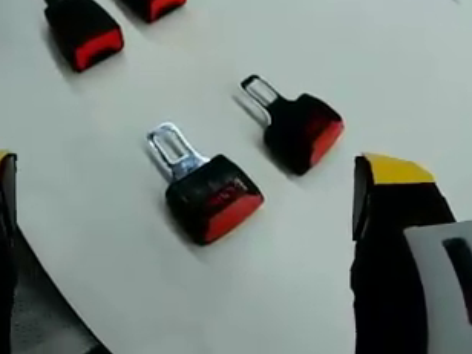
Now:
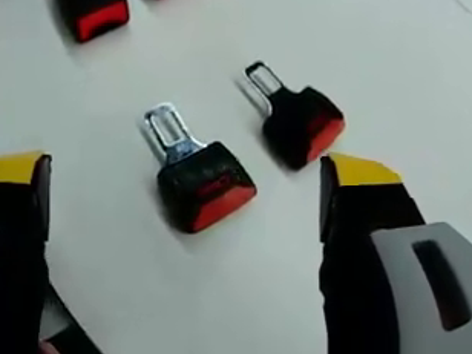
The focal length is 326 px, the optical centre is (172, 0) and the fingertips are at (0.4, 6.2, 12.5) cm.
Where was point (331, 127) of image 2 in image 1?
[331, 130]
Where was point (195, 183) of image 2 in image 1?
[202, 196]
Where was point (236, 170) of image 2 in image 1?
[242, 181]
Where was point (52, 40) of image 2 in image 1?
[51, 72]
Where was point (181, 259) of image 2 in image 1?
[195, 270]
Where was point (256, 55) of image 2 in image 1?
[251, 69]
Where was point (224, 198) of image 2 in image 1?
[233, 208]
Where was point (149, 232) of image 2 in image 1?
[161, 246]
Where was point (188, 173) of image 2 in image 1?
[195, 187]
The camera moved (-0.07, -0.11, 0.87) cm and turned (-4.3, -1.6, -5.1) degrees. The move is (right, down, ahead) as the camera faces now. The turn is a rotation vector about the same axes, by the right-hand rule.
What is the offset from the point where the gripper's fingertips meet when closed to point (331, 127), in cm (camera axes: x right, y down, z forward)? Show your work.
Same point in image 1: (331, 130)
Lens distortion: too large to triangulate
Depth ≈ 20.3 cm
Right of the camera ≈ 11.6 cm
Down from the camera ≈ 9.3 cm
Offset = (right, down, depth) - fingertips = (11.6, 9.3, 20.3) - (0.4, 6.2, 12.5) = (11.2, 3.1, 7.8) cm
Between the fingers? no
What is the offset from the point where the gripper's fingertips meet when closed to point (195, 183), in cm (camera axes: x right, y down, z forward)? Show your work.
Same point in image 1: (202, 196)
Lens distortion: too large to triangulate
Depth ≈ 17.2 cm
Right of the camera ≈ 1.4 cm
Down from the camera ≈ 10.9 cm
Offset = (right, down, depth) - fingertips = (1.4, 10.9, 17.2) - (0.4, 6.2, 12.5) = (1.0, 4.7, 4.7) cm
Between the fingers? no
